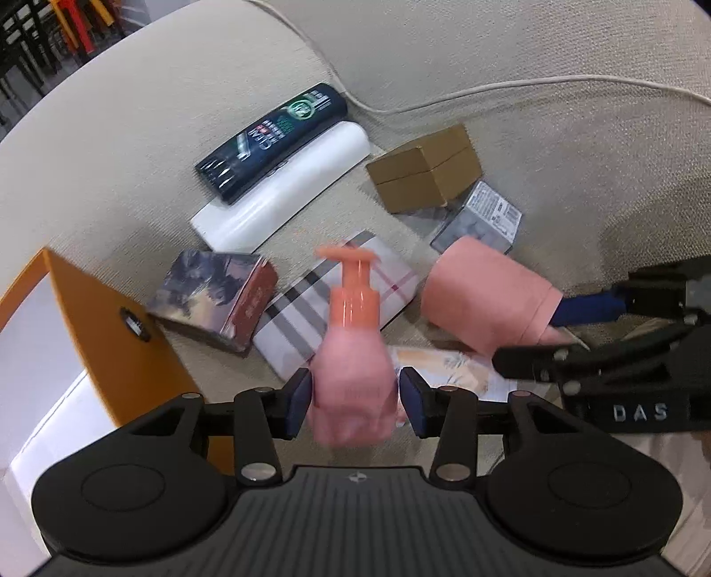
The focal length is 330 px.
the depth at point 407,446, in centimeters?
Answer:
Roughly 19.1 cm from the viewpoint.
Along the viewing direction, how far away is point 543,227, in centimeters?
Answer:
That's 23.0 cm.
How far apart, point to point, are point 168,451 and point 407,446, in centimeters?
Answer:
Around 16.2 cm.
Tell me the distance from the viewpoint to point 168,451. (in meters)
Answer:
0.059 m, roughly.
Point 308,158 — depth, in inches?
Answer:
Roughly 10.1 in from the viewpoint.
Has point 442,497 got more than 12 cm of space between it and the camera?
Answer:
No.
